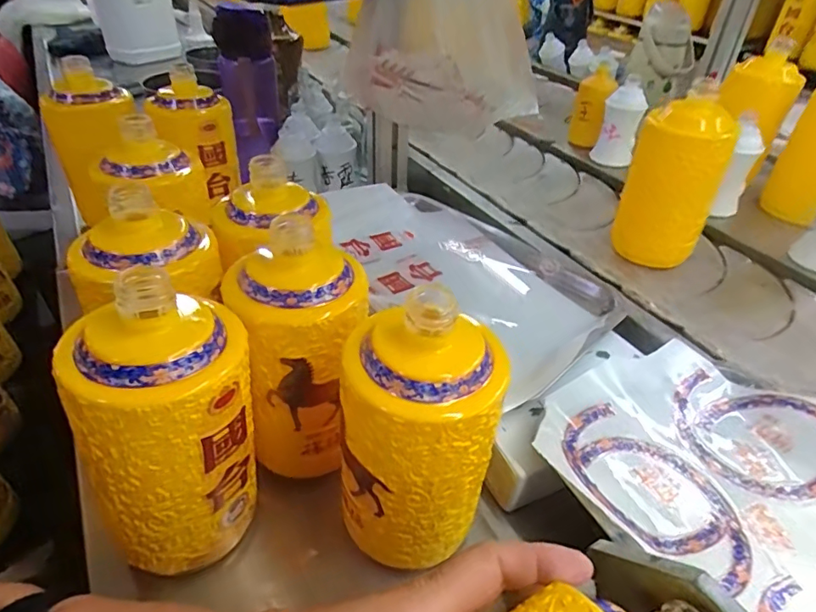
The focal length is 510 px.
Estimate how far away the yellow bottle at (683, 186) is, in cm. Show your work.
Edges: (707, 79), (645, 267)
Actual span ~ 20.8 cm
Span in the image = sqrt((707 - 645)**2 + (267 - 79)**2) = 198 px
Distance from the camera = focal length * actual span / span in the image = 510 * 20.8 / 198 = 53.6 cm
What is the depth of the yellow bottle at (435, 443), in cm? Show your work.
Edges: (426, 283), (426, 568)
Actual span ~ 15.5 cm
Span in the image = 568 - 283 = 285 px
Distance from the camera = focal length * actual span / span in the image = 510 * 15.5 / 285 = 27.7 cm
